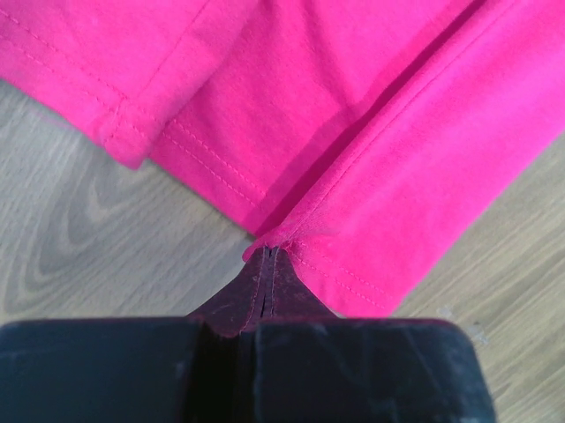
What's the camera depth reading for the cloth at pixel (371, 132) in centimeters?
Answer:
14.8 centimeters or so.
Is the spot at (488, 174) further back in the scene than the spot at (398, 58)? Yes or no?
Answer:
Yes
Give an estimate of the distance between the spot at (34, 331) and the cloth at pixel (371, 132). Answer in centimeters.
Answer:
Looks like 13.8 centimeters.
What's the range from the camera to the spot at (531, 371) in centimeters?
Answer:
It's about 24.6 centimeters away.
Quick one: depth of the spot at (34, 331) in centimeters?
Answer:
I'd estimate 3.3 centimeters.
Quick one: the spot at (422, 81) nearer the lens than the spot at (187, 332)? Yes or no?
Answer:
No
From the camera, how far is the spot at (222, 113) in centimeters?
Answer:
Looks like 14.2 centimeters.
